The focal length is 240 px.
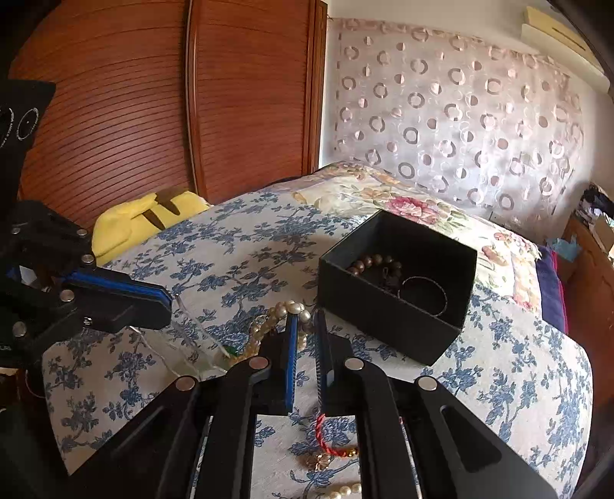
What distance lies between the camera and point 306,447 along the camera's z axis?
4.89 inches

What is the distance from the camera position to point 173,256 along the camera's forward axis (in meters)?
0.283

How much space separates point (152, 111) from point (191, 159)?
259mm

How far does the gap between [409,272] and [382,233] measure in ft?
0.185

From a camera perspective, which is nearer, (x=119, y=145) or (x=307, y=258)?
(x=307, y=258)

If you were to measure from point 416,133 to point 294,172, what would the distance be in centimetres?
116.7

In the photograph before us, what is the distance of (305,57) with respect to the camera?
0.921 metres

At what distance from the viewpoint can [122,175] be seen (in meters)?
0.595

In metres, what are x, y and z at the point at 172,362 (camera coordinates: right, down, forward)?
(-0.117, 0.091, 0.169)

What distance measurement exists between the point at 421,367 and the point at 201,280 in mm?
243

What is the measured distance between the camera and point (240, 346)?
0.622 feet

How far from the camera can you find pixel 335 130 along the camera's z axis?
6.711 ft

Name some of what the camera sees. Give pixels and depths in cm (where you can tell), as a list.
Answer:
- yellow plush (146, 219): 52.4 cm
- red cord (321, 439)
- open black box (399, 292)
- thin bangle (424, 296)
- brown bead bracelet (374, 263)
- wooden wardrobe (154, 96): 54.1 cm

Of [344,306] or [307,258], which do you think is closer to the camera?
[344,306]

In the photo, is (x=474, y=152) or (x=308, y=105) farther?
(x=474, y=152)

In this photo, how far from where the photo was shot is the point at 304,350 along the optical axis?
189 millimetres

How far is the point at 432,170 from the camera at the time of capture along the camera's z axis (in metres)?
1.691

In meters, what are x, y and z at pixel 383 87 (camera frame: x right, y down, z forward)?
(0.660, -1.465, 1.553)
